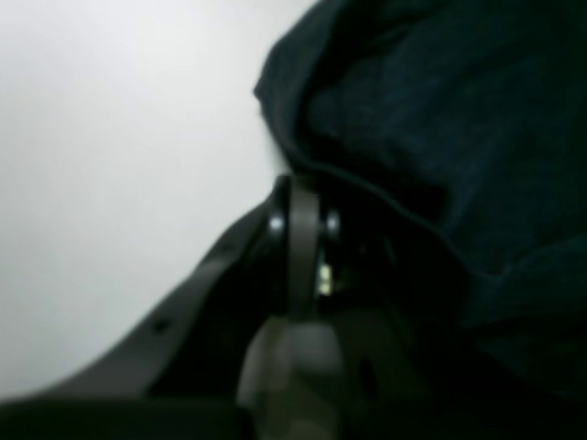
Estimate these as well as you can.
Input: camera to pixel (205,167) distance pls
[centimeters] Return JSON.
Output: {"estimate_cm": 11.2}
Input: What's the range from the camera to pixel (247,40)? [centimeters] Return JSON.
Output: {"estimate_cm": 10.6}
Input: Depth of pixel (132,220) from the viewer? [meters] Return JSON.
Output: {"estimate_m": 0.111}
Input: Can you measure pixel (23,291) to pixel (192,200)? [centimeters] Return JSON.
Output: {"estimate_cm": 6.2}
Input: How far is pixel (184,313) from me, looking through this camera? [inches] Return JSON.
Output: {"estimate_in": 2.5}
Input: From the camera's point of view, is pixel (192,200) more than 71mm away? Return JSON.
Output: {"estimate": true}
